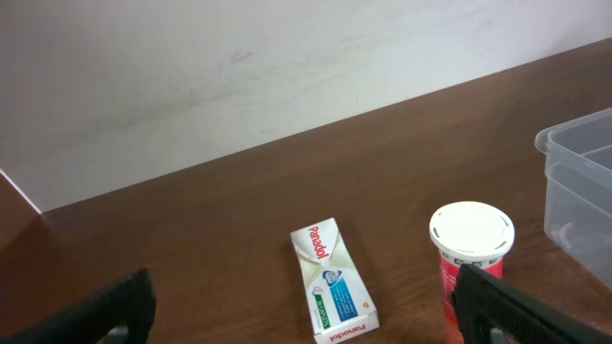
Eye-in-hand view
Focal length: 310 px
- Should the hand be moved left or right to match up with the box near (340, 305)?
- Right.
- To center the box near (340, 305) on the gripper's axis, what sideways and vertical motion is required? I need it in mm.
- Right: 28 millimeters / down: 133 millimeters.
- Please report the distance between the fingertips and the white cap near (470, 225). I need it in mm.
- About 93 millimeters.
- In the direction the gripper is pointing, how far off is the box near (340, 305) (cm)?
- About 10.6 centimeters.
